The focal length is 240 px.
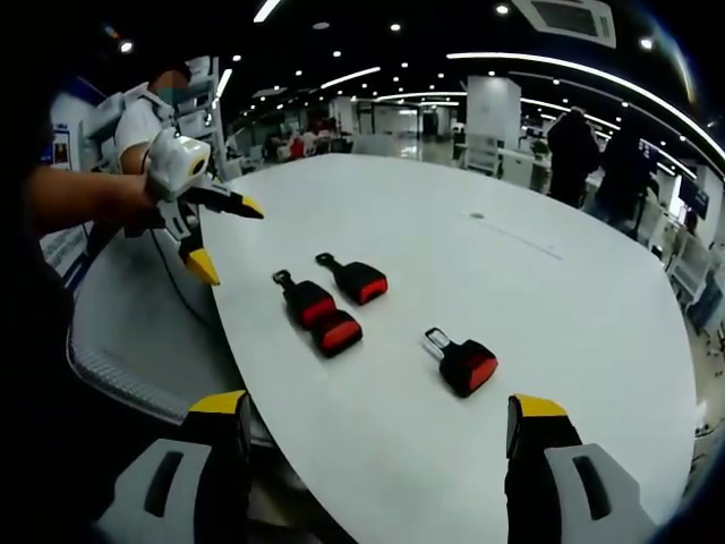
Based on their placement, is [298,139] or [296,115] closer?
[298,139]

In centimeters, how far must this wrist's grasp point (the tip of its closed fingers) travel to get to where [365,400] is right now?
11.1

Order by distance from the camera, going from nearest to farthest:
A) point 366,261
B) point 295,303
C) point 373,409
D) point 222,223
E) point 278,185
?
point 373,409, point 295,303, point 366,261, point 222,223, point 278,185

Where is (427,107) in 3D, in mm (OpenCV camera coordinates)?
(1491, -4441, 4840)

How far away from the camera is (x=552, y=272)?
0.374 metres

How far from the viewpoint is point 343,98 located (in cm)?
504.1

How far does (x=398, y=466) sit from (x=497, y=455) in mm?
95

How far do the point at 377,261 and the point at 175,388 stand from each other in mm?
385

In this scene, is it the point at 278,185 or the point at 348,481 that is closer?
the point at 348,481

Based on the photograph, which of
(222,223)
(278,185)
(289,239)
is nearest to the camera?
(289,239)

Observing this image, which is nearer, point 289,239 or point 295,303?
point 295,303

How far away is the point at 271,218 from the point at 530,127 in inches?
234.14

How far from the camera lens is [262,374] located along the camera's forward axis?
9.60 inches

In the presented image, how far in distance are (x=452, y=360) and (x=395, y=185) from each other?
2.481ft

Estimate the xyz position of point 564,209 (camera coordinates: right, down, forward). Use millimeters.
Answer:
(792, -291, 702)

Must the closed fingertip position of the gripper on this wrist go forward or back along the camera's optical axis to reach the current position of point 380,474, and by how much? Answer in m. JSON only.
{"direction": "forward", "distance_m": 0.032}

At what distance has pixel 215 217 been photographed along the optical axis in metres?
0.738

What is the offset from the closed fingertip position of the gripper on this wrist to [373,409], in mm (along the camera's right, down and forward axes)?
(0, 64, 86)

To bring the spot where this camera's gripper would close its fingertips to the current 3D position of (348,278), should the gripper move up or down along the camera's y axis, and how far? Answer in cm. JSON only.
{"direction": "up", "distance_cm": 6.5}

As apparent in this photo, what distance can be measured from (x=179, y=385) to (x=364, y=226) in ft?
1.588

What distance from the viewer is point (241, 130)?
4825mm

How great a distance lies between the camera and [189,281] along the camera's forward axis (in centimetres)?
40.0

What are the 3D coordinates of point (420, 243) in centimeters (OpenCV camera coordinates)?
(10.3, -7.6, 46.9)

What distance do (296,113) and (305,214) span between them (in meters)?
6.477

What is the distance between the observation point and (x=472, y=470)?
149mm

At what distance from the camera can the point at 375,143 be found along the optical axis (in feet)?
5.422

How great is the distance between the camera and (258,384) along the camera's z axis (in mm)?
232
